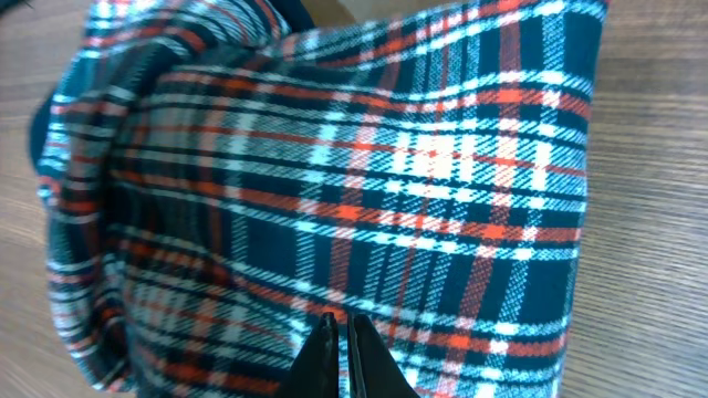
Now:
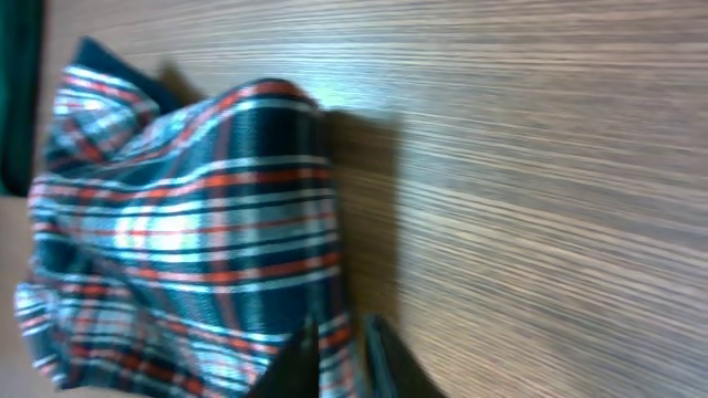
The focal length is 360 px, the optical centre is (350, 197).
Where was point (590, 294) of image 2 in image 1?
out of view
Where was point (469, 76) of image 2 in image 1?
out of view
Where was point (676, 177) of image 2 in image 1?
out of view
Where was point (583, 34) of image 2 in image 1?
out of view
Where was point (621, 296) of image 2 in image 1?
out of view
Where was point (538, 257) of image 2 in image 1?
out of view
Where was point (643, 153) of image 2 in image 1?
out of view
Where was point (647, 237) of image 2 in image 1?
out of view
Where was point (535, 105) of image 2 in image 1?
out of view
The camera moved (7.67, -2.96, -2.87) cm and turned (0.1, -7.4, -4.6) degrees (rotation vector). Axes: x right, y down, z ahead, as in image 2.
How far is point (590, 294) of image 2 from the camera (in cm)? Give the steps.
Match in image 1: out of view, so can't triangulate
Depth by eye ≈ 13.2 cm
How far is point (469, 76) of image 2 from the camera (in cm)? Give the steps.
Match in image 1: out of view, so can't triangulate
Depth by eye ≈ 15.6 cm
